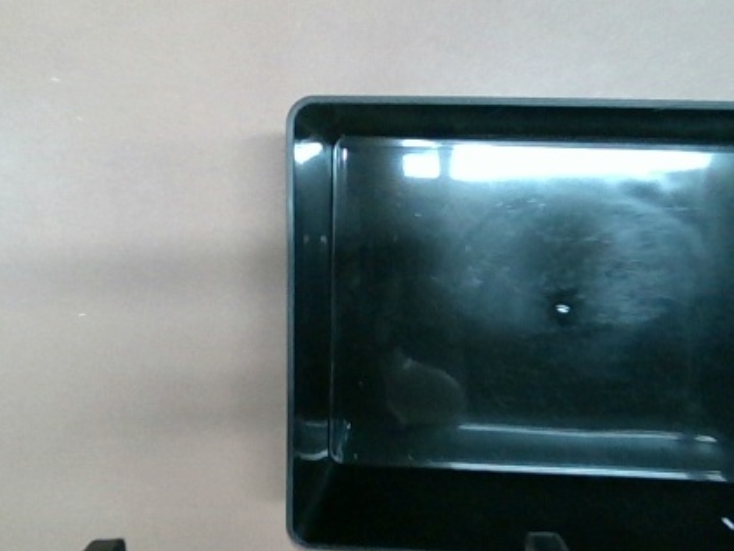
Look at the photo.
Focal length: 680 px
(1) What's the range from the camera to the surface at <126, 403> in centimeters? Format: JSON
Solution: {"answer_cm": 46.6}
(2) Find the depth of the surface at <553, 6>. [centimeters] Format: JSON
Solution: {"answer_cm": 40.9}
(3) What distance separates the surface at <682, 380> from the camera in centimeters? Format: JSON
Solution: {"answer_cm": 43.1}
